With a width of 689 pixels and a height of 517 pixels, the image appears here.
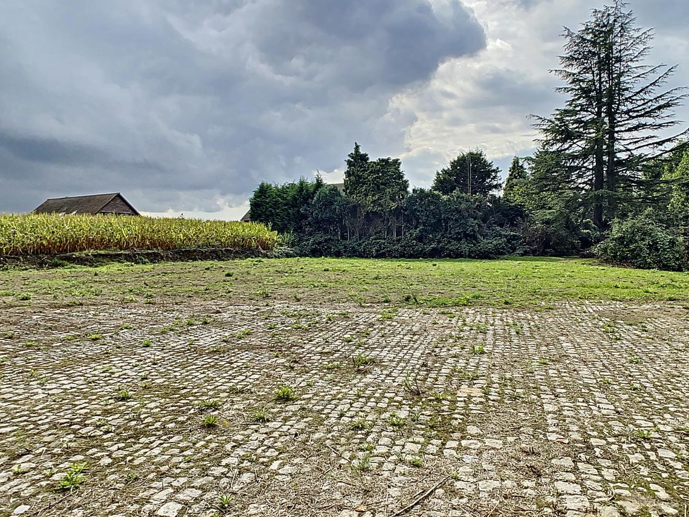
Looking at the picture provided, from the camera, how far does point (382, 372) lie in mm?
4881

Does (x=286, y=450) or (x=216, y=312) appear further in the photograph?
(x=216, y=312)

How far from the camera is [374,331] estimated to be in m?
7.00

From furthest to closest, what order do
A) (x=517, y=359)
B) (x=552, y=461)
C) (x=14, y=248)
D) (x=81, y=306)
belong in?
(x=14, y=248)
(x=81, y=306)
(x=517, y=359)
(x=552, y=461)

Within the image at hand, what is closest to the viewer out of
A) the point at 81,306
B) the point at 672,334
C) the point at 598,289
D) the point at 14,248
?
the point at 672,334

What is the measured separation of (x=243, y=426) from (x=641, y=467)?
2.85 metres

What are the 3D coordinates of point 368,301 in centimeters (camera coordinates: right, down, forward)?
(56, 100, 1000)

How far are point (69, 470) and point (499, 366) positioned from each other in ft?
13.7

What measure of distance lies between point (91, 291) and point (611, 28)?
34638 millimetres

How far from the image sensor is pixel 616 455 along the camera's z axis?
292 cm

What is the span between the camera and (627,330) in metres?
6.94

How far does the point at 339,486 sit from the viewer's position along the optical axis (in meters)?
2.65

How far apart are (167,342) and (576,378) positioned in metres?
5.19

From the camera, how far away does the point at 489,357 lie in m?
5.44

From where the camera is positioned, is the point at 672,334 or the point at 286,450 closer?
the point at 286,450

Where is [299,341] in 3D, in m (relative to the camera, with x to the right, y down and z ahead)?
(-0.63, 1.20, 6.29)

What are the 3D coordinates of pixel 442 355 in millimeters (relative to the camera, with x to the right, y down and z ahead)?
(1242, 1244, 5513)

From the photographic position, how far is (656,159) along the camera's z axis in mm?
29043

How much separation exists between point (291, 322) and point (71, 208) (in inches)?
1667

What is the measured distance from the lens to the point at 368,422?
3563mm

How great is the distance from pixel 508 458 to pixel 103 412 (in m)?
3.27

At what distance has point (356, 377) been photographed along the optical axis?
4720 mm

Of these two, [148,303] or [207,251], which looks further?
[207,251]
